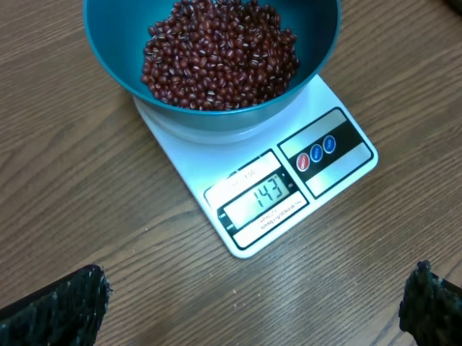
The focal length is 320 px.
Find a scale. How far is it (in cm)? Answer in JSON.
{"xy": [262, 172], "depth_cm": 25.7}
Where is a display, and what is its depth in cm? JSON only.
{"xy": [262, 196], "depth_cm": 25.3}
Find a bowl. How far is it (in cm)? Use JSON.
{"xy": [118, 17], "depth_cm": 22.6}
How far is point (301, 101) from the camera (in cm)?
27.4
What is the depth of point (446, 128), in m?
0.30
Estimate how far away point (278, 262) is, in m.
0.26
